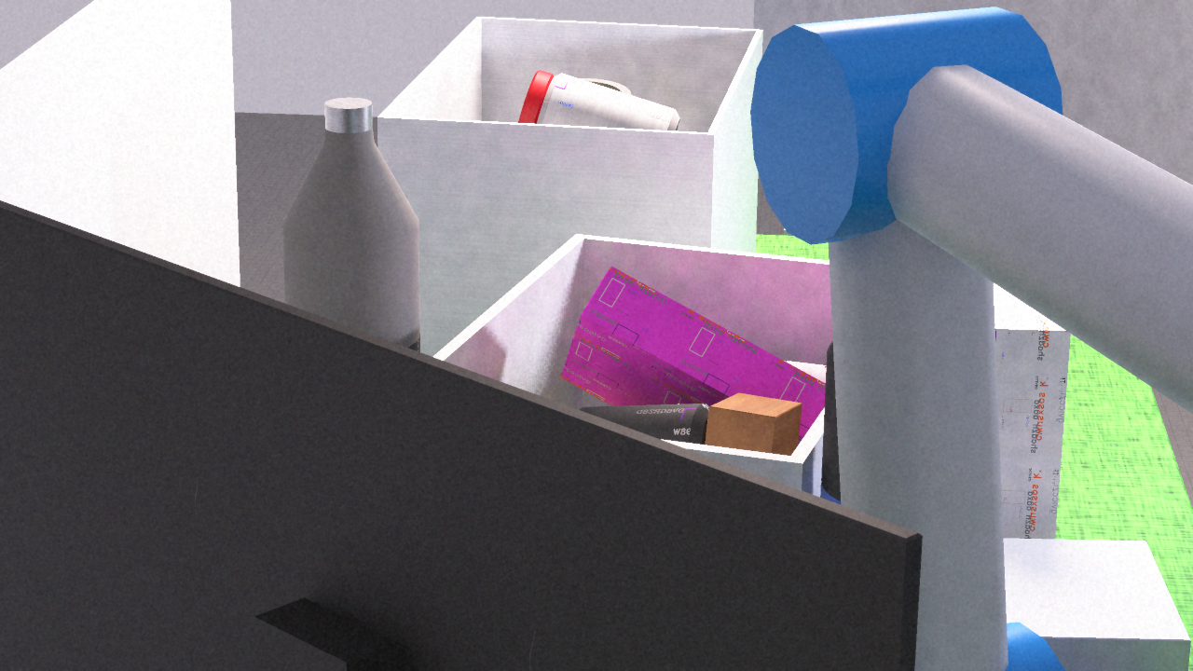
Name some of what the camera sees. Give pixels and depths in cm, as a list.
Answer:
- block (754,424): 153.8 cm

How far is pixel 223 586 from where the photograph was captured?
3.431 feet

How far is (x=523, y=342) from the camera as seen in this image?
1740mm

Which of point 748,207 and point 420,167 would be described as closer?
point 420,167

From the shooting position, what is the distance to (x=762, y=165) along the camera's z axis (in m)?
1.177

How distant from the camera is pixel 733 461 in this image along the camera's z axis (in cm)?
145.2

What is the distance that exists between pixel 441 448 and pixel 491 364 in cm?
75.7

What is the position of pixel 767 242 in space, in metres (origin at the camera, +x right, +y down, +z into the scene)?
(0.162, -0.088, 2.429)

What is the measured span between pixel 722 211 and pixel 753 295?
0.749 ft

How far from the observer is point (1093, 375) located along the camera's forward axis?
2089 mm

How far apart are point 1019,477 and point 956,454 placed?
22.19 inches

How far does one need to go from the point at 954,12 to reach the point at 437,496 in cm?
37.7

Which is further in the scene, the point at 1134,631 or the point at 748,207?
the point at 748,207

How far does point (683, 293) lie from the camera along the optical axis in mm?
1834

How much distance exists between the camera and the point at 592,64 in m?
2.318

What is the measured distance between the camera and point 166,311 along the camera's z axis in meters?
1.030

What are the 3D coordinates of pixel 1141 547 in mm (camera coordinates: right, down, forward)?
(353, 137, 1665)

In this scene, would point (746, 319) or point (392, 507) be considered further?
point (746, 319)
